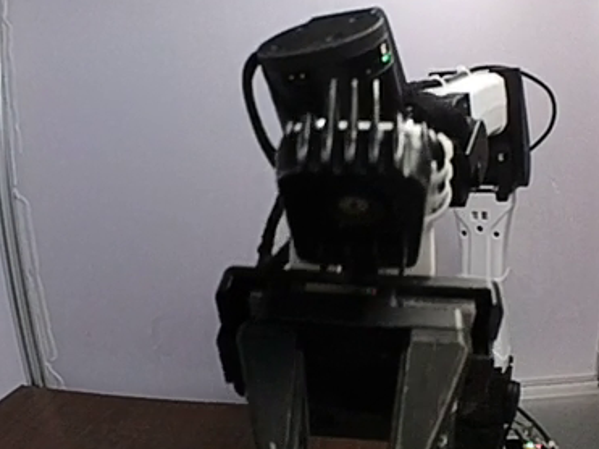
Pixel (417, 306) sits 17 cm from the camera.
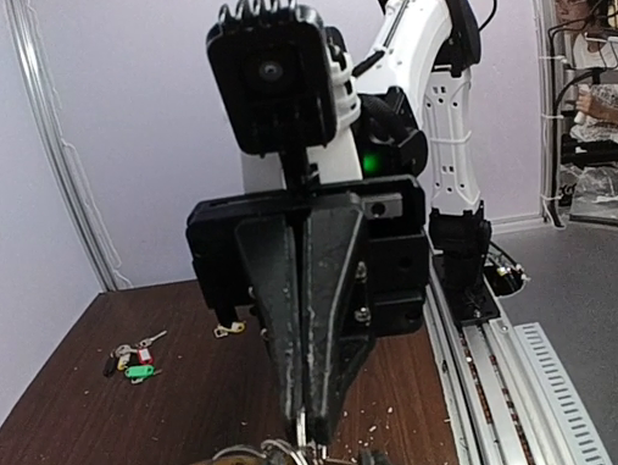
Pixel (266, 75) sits 12 cm from the camera.
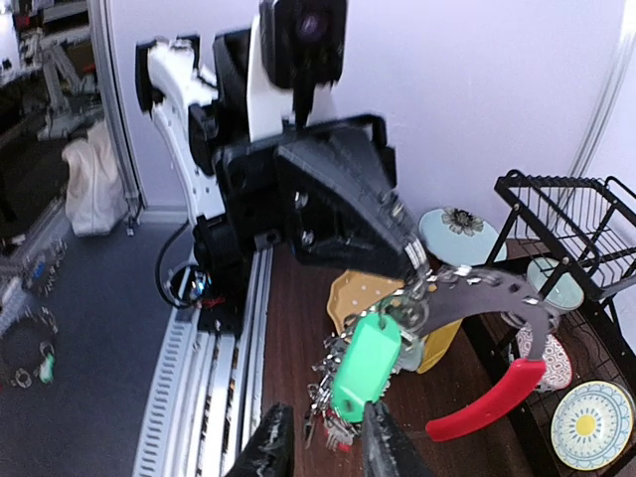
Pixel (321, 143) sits 15 cm from the camera.
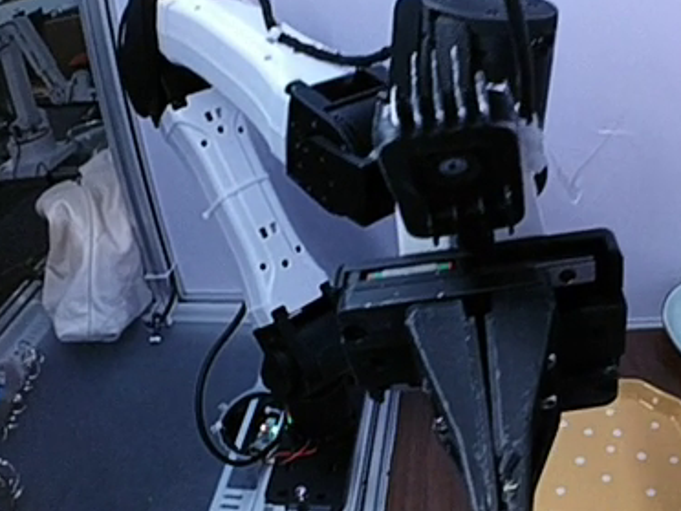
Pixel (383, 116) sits 15 cm from the camera.
